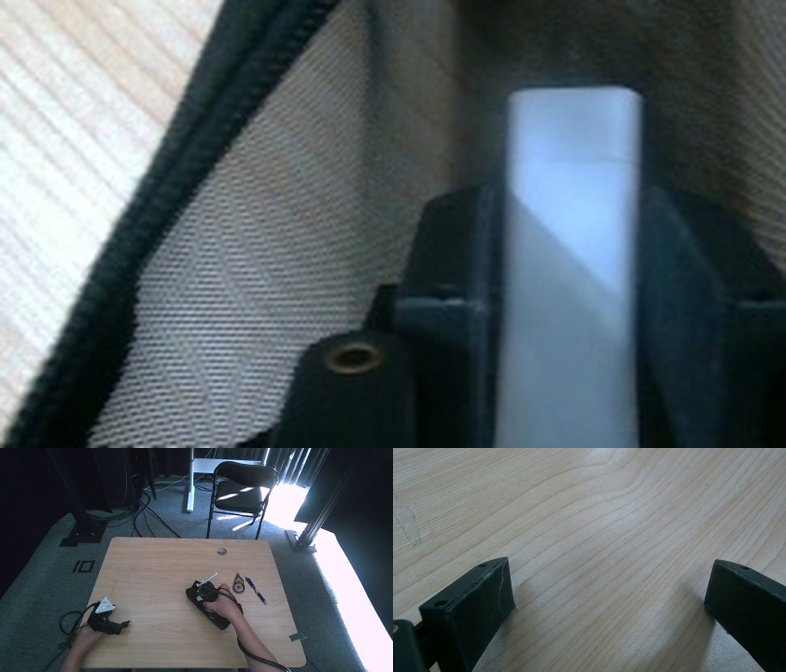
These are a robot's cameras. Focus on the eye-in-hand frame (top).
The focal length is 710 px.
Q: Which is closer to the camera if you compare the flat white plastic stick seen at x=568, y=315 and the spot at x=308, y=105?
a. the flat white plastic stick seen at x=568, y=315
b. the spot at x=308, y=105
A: a. the flat white plastic stick seen at x=568, y=315
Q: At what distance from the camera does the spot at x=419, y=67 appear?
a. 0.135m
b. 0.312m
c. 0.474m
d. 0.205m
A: a. 0.135m
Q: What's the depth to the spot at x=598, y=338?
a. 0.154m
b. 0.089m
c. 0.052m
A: b. 0.089m
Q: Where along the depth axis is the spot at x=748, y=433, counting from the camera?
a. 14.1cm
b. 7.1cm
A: b. 7.1cm
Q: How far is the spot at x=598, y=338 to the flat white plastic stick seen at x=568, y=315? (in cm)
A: 0.5cm
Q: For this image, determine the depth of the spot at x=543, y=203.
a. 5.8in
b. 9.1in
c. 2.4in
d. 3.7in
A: d. 3.7in
